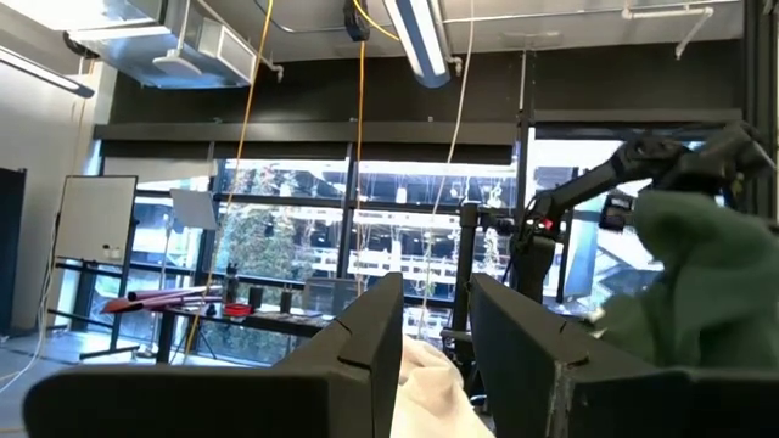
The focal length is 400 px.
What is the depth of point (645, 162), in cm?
58.4
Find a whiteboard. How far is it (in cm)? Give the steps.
Location: (99, 196)
Opposite edges: (89, 260), (101, 177)
Size in the image = sqrt((101 - 89)**2 + (260 - 177)**2) = 84 px
Actual size ~ 89.5 cm
Distance = focal length * actual size / size in the image = 400 * 89.5 / 84 = 426.2 cm
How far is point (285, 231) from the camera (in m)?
4.016
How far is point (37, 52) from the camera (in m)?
3.738
